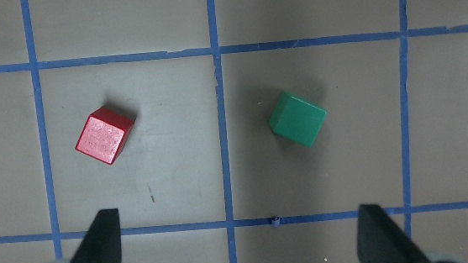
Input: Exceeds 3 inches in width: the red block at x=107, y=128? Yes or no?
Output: no
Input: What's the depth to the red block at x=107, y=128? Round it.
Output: 18 inches
